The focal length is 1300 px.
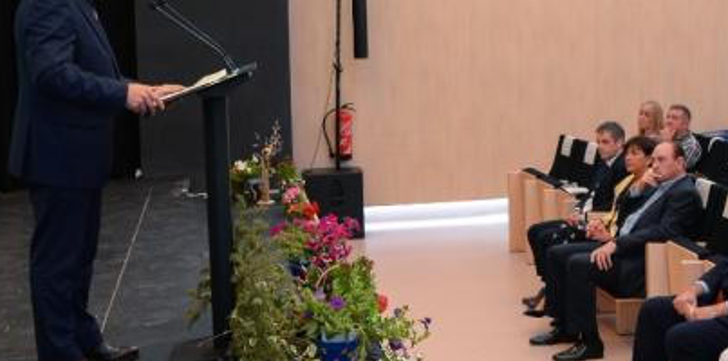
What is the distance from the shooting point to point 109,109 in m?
3.67

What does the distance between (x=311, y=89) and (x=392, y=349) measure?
625 cm

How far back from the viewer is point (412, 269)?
323 inches

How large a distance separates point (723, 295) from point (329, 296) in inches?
70.3

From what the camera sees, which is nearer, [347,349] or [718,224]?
[347,349]

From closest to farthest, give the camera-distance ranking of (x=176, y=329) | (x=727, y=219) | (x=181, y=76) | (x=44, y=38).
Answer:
(x=44, y=38) < (x=176, y=329) < (x=727, y=219) < (x=181, y=76)

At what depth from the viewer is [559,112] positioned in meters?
10.1

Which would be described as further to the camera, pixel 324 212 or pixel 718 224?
pixel 324 212

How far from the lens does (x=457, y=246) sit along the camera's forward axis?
8934 mm

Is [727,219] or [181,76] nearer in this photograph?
[727,219]

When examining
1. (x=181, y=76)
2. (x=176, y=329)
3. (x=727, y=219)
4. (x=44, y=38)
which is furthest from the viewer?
(x=181, y=76)

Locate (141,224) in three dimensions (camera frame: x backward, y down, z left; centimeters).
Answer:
(-677, 22, 112)

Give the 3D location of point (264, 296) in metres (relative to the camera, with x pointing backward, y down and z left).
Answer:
(-3.68, 0.32, 0.27)

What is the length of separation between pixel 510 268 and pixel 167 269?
3.20 metres

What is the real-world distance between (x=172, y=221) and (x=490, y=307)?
5.83ft

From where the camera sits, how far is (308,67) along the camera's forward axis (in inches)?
382

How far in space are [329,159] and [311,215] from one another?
4253mm

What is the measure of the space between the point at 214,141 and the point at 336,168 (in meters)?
5.70

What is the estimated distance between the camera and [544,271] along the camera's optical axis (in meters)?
6.71

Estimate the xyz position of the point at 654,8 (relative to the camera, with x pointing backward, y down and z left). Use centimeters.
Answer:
(-1012, -136, -230)

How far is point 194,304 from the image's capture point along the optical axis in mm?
4624

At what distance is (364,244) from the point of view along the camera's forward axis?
9135 millimetres

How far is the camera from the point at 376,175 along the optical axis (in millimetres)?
9930
